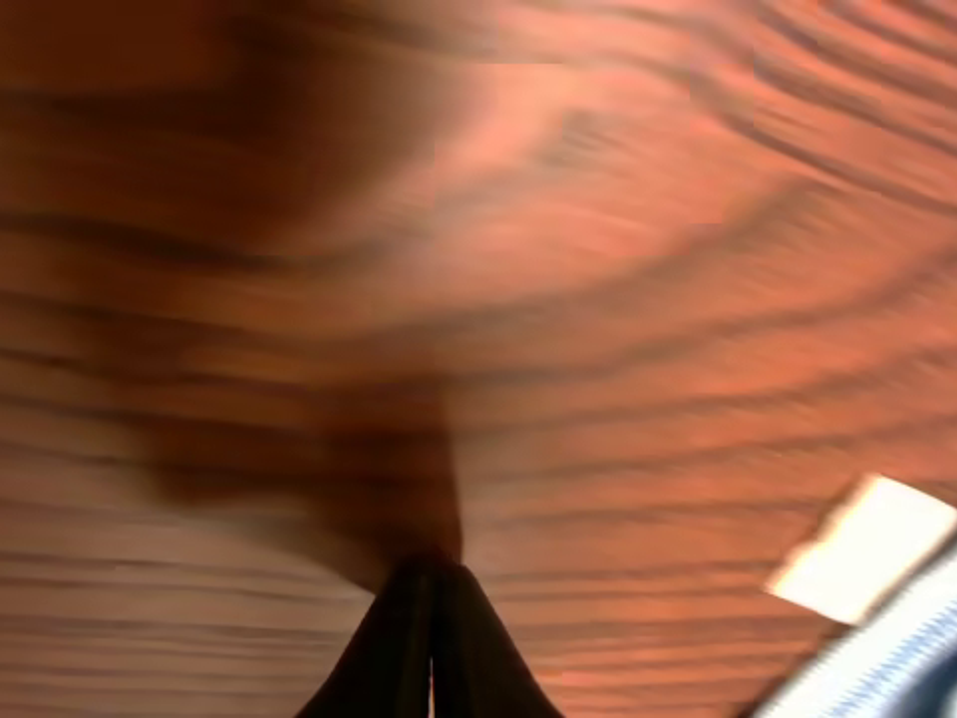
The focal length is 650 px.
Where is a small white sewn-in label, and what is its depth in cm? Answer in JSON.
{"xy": [888, 527], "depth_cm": 10.4}
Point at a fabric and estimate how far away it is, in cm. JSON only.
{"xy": [894, 671], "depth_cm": 11.8}
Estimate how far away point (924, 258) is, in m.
0.086
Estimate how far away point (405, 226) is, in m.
0.075
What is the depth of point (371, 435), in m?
0.086
